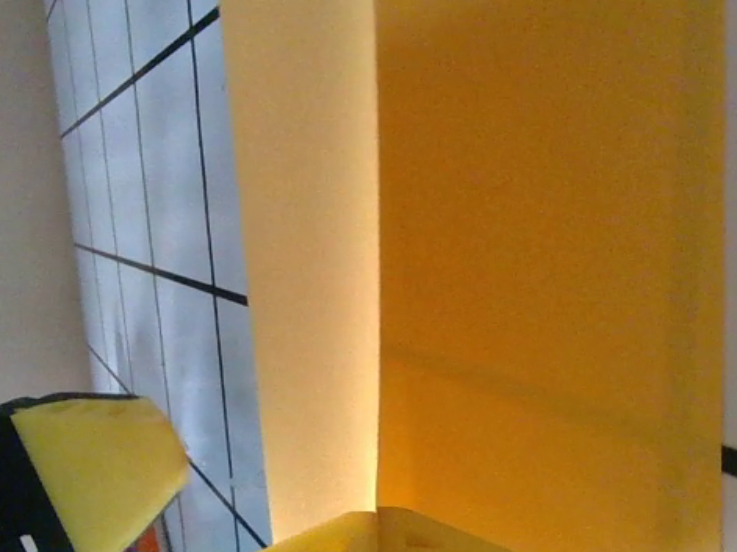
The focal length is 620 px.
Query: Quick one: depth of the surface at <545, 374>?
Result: About 10.6 cm.
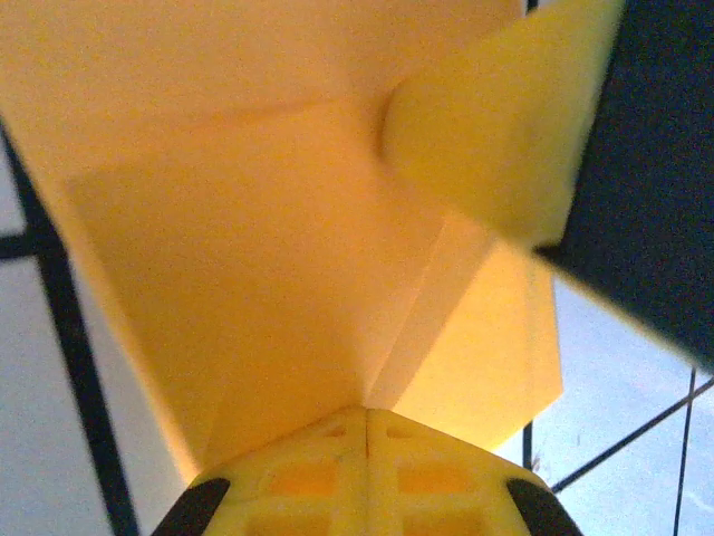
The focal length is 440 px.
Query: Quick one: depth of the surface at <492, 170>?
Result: About 6.1 cm.
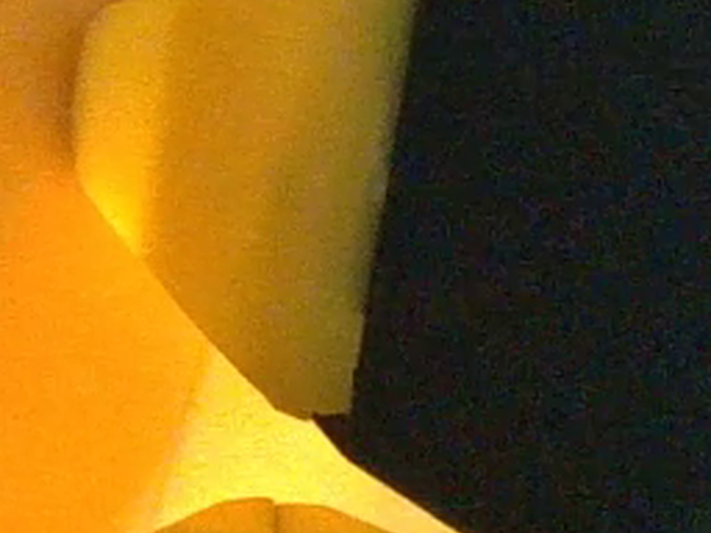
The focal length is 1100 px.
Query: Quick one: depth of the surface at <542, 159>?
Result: About 6.5 cm.
